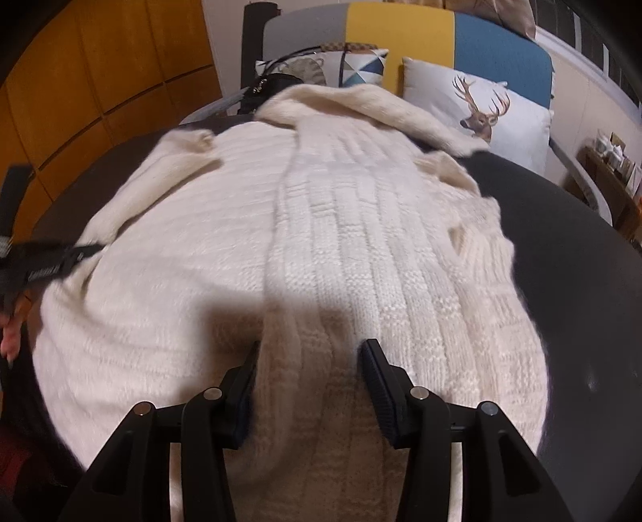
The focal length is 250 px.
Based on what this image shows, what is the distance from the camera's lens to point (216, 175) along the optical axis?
222mm

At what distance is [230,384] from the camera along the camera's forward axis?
3.27 inches

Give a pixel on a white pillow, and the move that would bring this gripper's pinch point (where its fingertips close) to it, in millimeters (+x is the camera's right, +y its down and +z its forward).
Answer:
(493, 117), offset (499, -499, 312)

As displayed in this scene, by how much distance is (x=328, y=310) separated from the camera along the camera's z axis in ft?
0.389

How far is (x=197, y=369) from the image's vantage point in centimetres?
11.1

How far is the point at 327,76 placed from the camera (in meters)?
0.580

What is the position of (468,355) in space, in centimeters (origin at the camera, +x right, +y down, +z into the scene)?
(7.2, 3.5, 9.8)

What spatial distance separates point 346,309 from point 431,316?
4.3 centimetres

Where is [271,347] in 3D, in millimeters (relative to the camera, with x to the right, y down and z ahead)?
(-19, 28, 102)

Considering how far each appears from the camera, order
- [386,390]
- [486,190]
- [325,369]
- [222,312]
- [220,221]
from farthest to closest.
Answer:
[486,190], [220,221], [222,312], [325,369], [386,390]

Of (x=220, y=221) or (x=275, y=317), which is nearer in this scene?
(x=275, y=317)

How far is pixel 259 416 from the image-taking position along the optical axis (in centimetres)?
8.4

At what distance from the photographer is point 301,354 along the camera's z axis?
4.06 inches

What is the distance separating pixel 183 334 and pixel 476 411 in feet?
0.459

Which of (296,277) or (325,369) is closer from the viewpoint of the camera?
(325,369)

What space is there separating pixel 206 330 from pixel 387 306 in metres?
0.094

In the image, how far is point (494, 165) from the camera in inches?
9.98

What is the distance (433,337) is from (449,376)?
0.020 m
